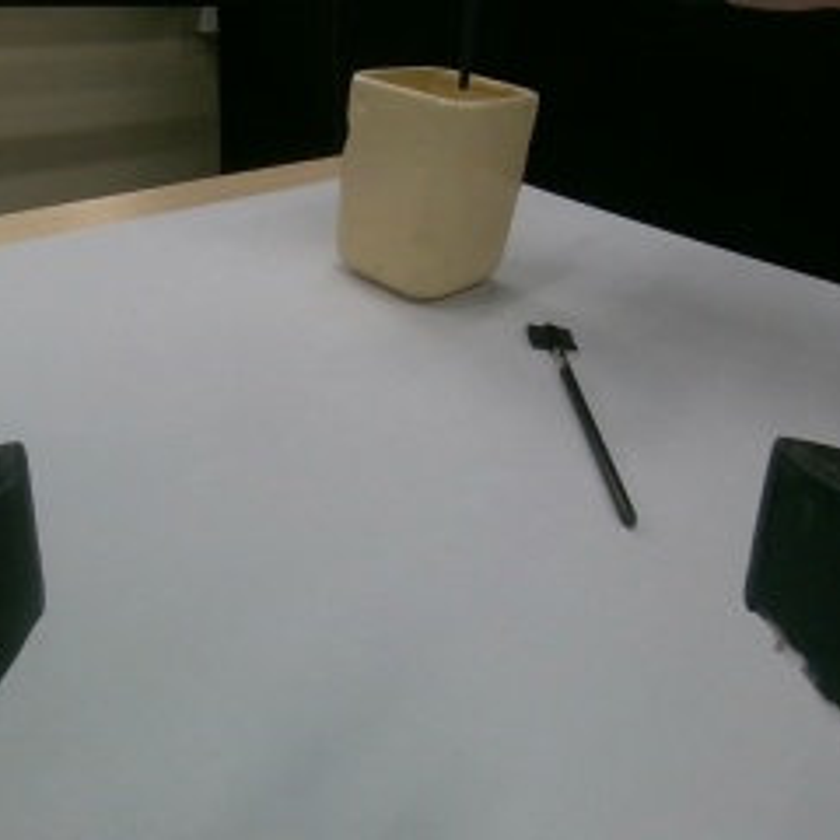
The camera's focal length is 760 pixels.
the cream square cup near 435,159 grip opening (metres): 0.099
